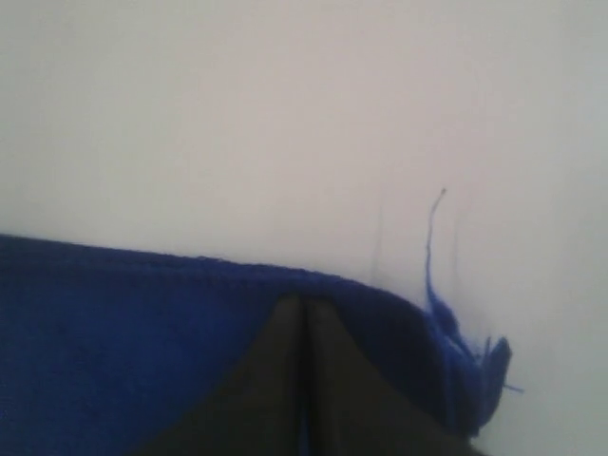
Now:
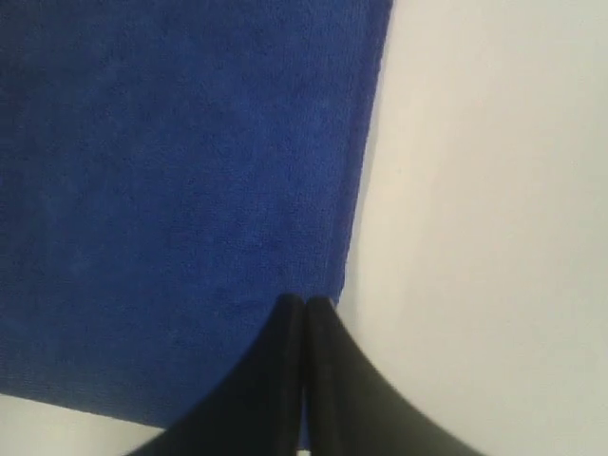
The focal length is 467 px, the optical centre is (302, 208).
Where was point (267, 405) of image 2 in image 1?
on the gripper
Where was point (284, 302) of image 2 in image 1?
on the gripper
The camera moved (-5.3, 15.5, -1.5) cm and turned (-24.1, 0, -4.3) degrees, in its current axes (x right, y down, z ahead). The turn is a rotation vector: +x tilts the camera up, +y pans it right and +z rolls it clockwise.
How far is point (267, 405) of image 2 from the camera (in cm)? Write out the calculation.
In image 1: it moves with the camera, so can't triangulate
Depth: about 7.0 cm
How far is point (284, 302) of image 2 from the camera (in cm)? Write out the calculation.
In image 1: it moves with the camera, so can't triangulate
Depth: about 11.0 cm
